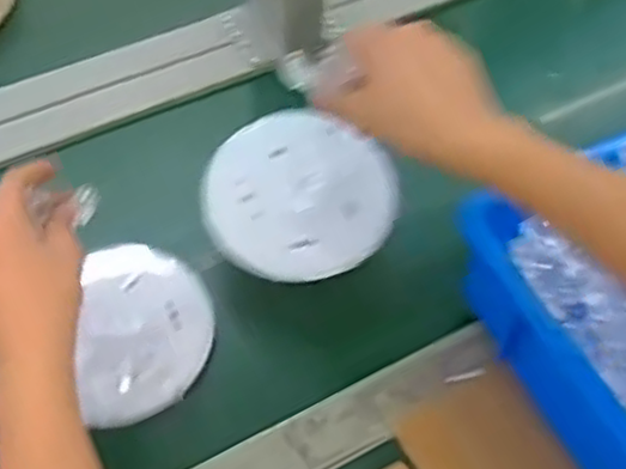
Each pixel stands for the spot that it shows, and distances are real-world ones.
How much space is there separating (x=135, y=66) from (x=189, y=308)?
31.2cm

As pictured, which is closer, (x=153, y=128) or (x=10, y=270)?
(x=10, y=270)

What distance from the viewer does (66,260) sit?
1.416 feet

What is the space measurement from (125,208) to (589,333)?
46.9cm

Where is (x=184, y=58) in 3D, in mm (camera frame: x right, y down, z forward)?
(-121, -167, 761)

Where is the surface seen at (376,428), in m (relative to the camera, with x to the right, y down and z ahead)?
(0.040, 0.122, 0.506)

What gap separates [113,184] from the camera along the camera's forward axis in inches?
30.81

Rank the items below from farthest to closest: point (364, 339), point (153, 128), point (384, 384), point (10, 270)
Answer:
point (153, 128) > point (364, 339) > point (384, 384) > point (10, 270)

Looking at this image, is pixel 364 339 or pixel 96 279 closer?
pixel 96 279

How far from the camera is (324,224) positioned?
21.66 inches

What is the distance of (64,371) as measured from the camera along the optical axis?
391 millimetres

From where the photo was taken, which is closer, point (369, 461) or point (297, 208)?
point (369, 461)

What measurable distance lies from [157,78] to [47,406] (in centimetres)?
46.5

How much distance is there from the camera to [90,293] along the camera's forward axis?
0.559 m

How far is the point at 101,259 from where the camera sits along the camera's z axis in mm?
573

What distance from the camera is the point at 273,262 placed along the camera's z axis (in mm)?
549

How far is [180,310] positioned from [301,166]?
0.430 ft

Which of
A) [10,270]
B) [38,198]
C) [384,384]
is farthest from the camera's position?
[384,384]

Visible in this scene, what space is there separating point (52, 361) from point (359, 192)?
24.4cm

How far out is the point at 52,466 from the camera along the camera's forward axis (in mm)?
348

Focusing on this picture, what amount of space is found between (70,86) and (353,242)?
15.02 inches

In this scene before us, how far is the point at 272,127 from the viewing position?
57.9 centimetres

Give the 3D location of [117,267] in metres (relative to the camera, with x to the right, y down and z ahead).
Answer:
(-0.139, 0.023, 0.572)
